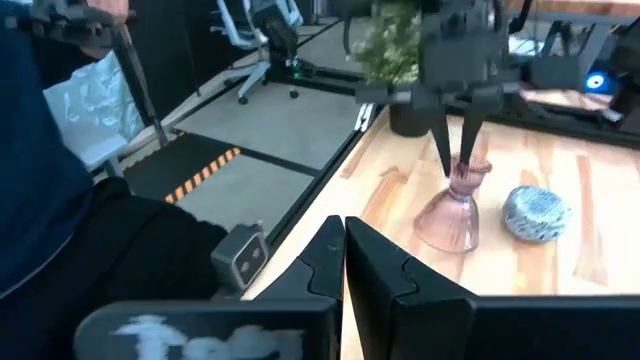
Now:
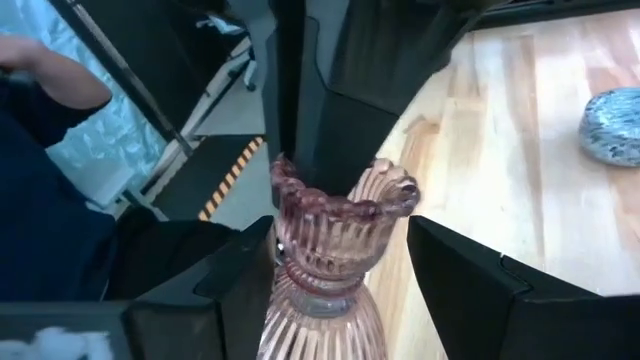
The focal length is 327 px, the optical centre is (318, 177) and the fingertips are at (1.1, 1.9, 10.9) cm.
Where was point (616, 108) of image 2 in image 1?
[528, 198]
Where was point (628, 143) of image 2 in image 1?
[529, 223]
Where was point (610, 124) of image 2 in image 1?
[522, 207]
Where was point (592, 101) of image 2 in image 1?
[515, 189]
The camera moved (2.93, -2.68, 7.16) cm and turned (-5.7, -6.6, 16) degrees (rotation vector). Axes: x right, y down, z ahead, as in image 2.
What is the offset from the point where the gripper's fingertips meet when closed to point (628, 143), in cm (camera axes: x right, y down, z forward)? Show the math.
Same point in image 1: (529, 223)
Lens distortion: small
With the camera's turn undone = (529, 223) rotated by (5.7, 6.6, -16) degrees = (587, 123)
Shift in x = 587 - 628 = -41 px
Pixels from centre = 587 - 318 = 269 px
Depth = (focal length · move right - pixels from centre · move ahead) / shift = (327 · 2.93 - 269 · 7.16) / (-41) = (958.11 - 1926.04) / (-41) = -967.93 / (-41) = 23.6 cm
Right of the camera ≈ 22.7 cm
Down from the camera ≈ -2.5 cm
From the fingertips = (right, down, depth) - fingertips = (22.7, -2.5, 23.6) - (1.1, 1.9, 10.9) = (21.6, -4.4, 12.7) cm
Between the fingers? no
